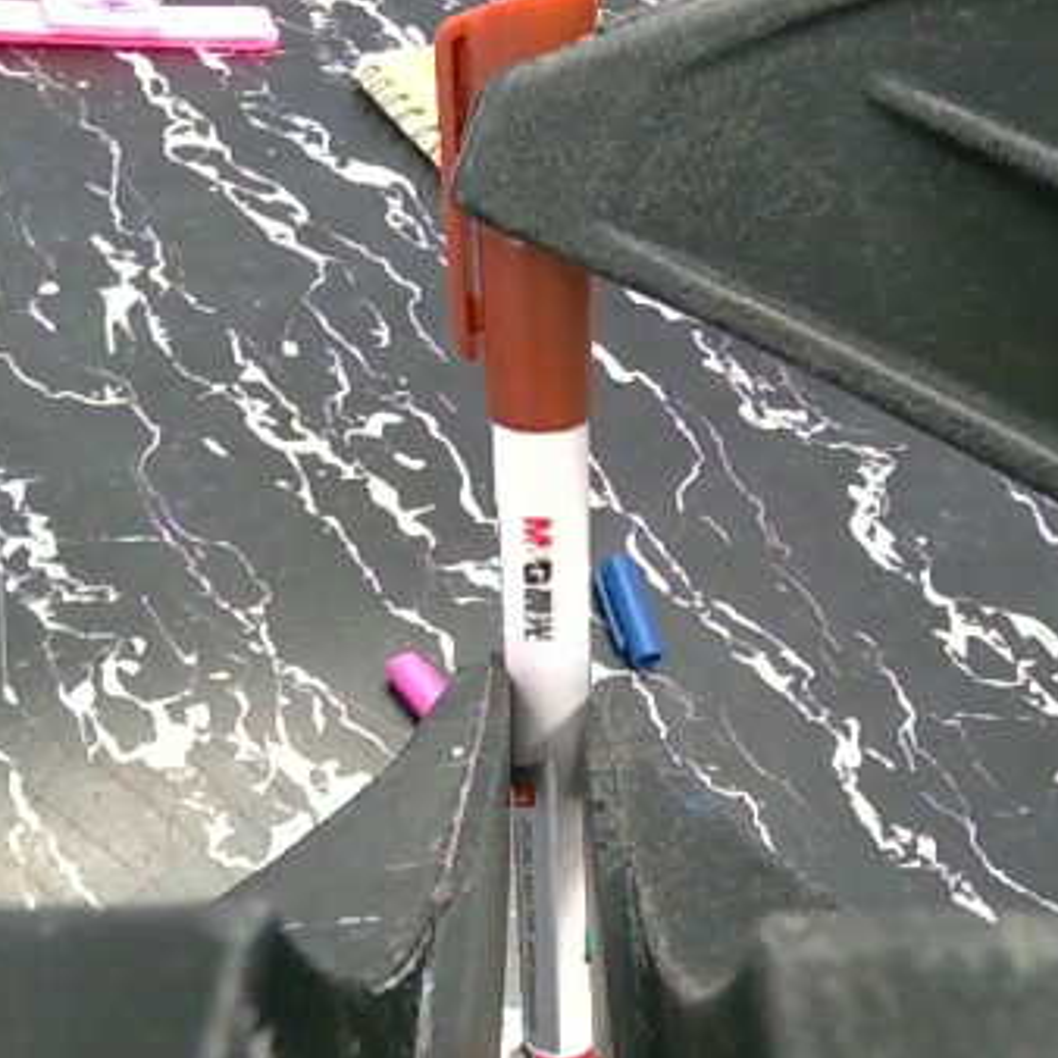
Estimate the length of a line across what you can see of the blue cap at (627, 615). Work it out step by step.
True size ~ 4.0 cm
Endpoints: (613, 563), (642, 669)
Size in the image = sqrt((642 - 613)**2 + (669 - 563)**2) = 110 px
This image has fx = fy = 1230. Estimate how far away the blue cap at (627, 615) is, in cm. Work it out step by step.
Depth = focal length * true size / size in the image = 1230 * 4.0 / 110 = 44.7 cm
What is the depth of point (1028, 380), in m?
0.111
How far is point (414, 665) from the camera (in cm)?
38.7
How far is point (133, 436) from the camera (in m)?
0.424
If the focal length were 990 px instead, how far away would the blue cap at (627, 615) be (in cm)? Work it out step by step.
Depth = focal length * true size / size in the image = 990 * 4.0 / 110 = 36.0 cm
